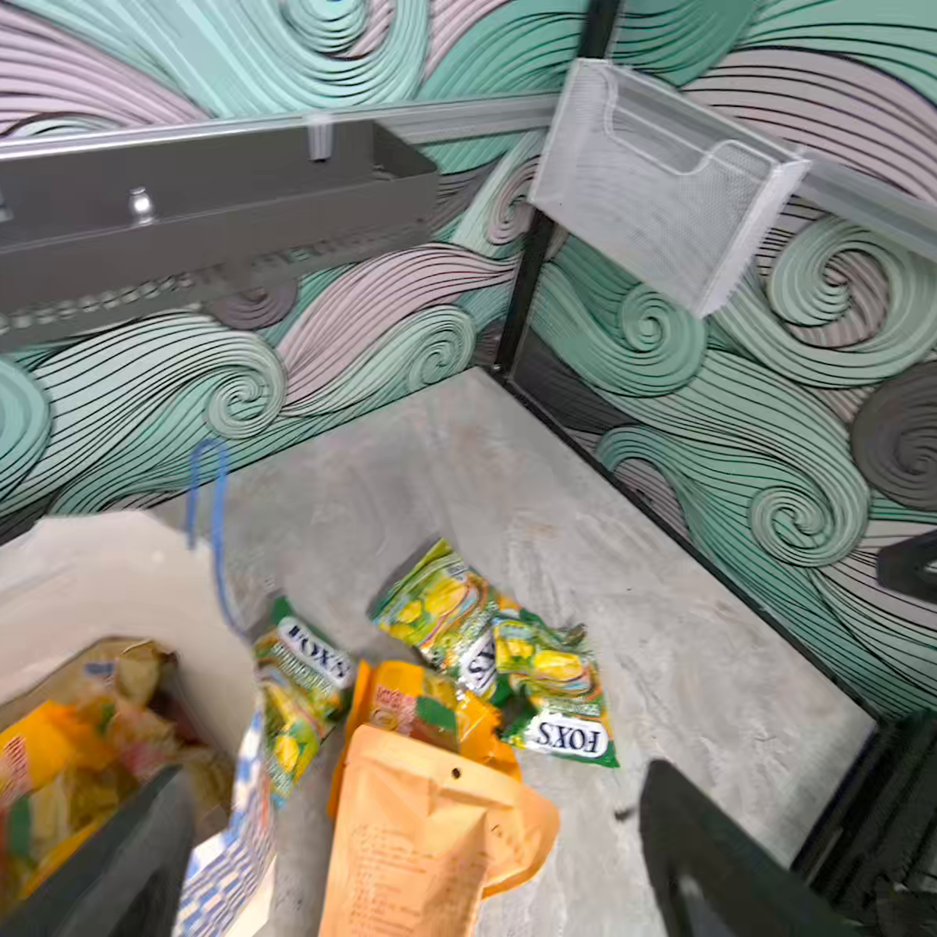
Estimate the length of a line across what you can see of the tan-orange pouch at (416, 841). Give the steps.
Real size: about 16.2 cm
Endpoints: (335, 829), (544, 860)
Apparent size = sqrt((544 - 335)^2 + (860 - 829)^2) = 211 px
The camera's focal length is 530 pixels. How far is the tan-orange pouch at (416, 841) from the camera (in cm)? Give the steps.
Distance from the camera = focal length * real size / apparent size = 530 * 16.2 / 211 = 40.7 cm
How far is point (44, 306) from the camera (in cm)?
34.3
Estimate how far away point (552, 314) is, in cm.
86.6
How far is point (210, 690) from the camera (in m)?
0.47
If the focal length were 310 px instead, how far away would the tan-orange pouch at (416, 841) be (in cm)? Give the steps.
Distance from the camera = focal length * real size / apparent size = 310 * 16.2 / 211 = 23.8 cm
